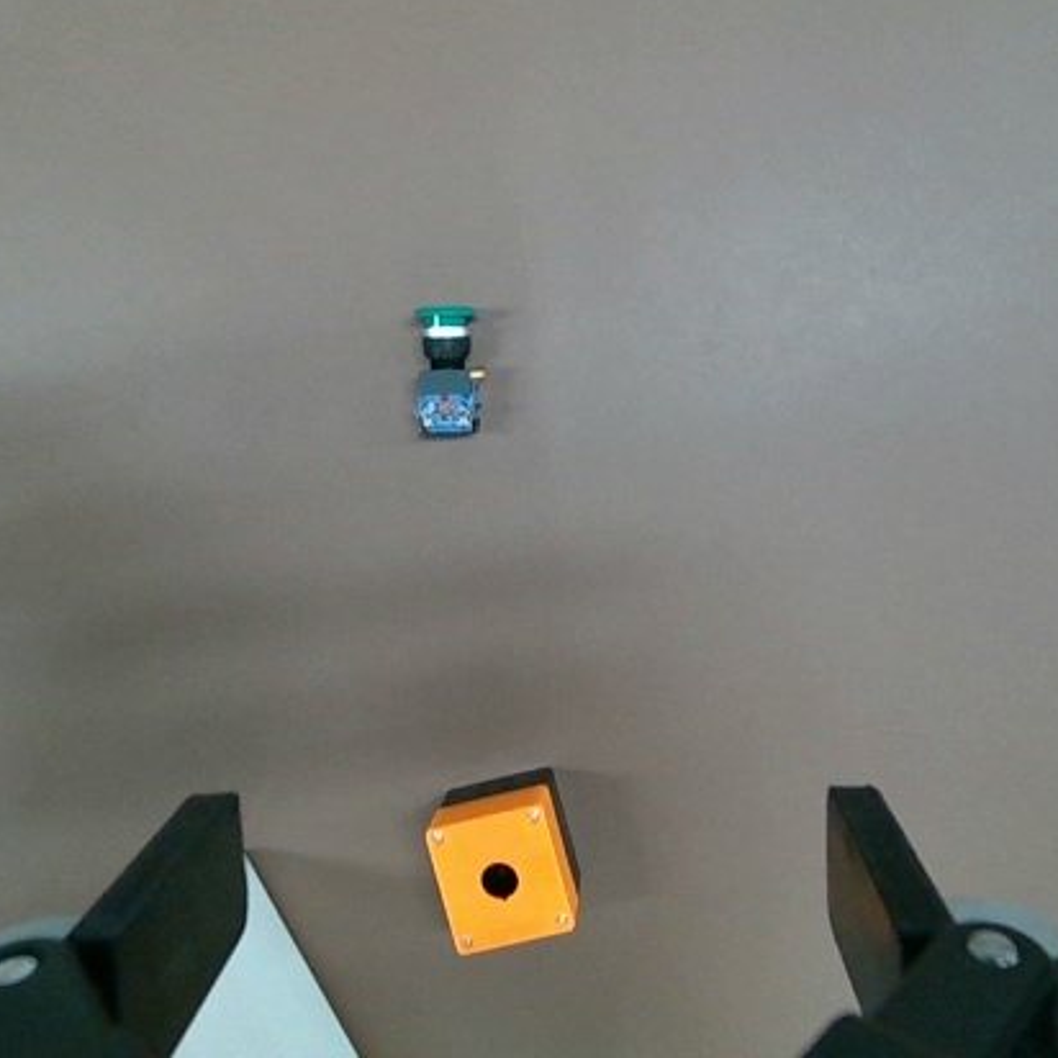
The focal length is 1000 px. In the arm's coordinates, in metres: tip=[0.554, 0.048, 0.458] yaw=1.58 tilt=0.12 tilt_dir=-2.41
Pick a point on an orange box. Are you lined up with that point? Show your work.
Orange box: at (502, 851)
Going straight down, the gripper lands at: (635, 520)
Gap right in the image ≈ -0.078 m
Gap up in the image ≈ -0.186 m
Image right, in the arm's axes = (cos(yaw), sin(yaw)) = (cos(1.58), sin(1.58)) = (-0.009, 1.000)
Image up, in the arm's axes = (-sin(yaw), cos(yaw)) = (-1.000, -0.009)
Move = gap right × image right + gap up × image up = -0.078 × (-0.009, 1.000) + (-0.186) × (-1.000, -0.009) = (0.187, -0.076) m
Target = tip + move = (0.554, 0.048) + (0.187, -0.076) = (0.741, -0.028) m
Length of the move = √(0.187² + (-0.076)²) = 0.202 m
Lined up (within 0.02 m)? 0.202 ≥ 0.02, so no
